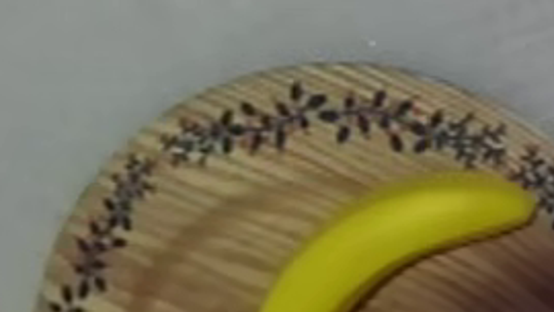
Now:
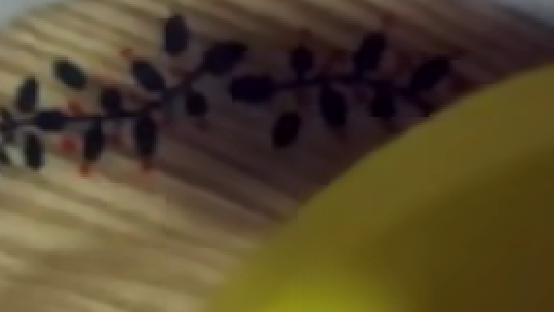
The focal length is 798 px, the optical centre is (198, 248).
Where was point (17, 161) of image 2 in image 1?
[218, 149]
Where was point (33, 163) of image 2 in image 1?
[226, 150]
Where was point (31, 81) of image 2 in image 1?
[229, 111]
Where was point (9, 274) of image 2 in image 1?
[207, 208]
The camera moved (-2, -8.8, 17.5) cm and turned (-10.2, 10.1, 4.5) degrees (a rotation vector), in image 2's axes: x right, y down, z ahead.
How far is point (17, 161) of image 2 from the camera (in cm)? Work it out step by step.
In image 1: (218, 149)
Lens distortion: small
With the camera's turn undone = (218, 149) rotated by (10.2, -10.1, -4.5) degrees = (60, 2)
Disparity in y = 2 - 161 = -159 px
Pixels from centre = 2 - 248 = -246 px
Depth = (focal length · move down - pixels from centre · move ahead) / disparity = (798 · (-8.8) - (-246) · 17.5) / (-159) = (-7022.4 - (-4305)) / (-159) = -2717.4 / (-159) = 17.1 cm
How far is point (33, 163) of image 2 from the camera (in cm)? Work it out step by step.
In image 1: (226, 150)
Lens distortion: small
With the camera's turn undone = (226, 150) rotated by (10.2, -10.1, -4.5) degrees = (69, 3)
Disparity in y = 3 - 163 = -160 px
Pixels from centre = 3 - 248 = -245 px
Depth = (focal length · move down - pixels from centre · move ahead) / disparity = (798 · (-8.8) - (-245) · 17.5) / (-160) = (-7022.4 - (-4287.5)) / (-160) = -2734.9 / (-160) = 17.1 cm
